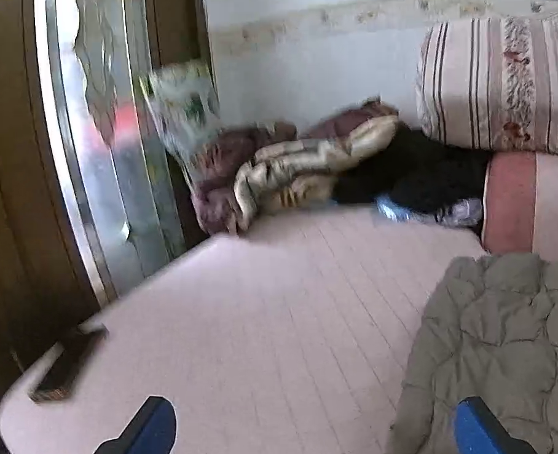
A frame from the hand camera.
Query: From where this photo was taken, how far away is point [353, 402]? Tell me briefly.
Result: Somewhere near 0.343m.
Query: Estimate the distance that separates point [198, 309] and point [107, 429]. Answer in a sentence.
Result: I get 0.249m.
Query: Find out if point [466, 231] is farther than 0.4m from the camera
Result: yes
Query: Which is closest to the camera between point [107, 429] and point [106, 176]? Answer in a sentence.
Result: I'd say point [107, 429].
Query: What's the distance from my viewpoint to point [184, 416]? Tell me briefly.
Result: About 0.348m from the camera.
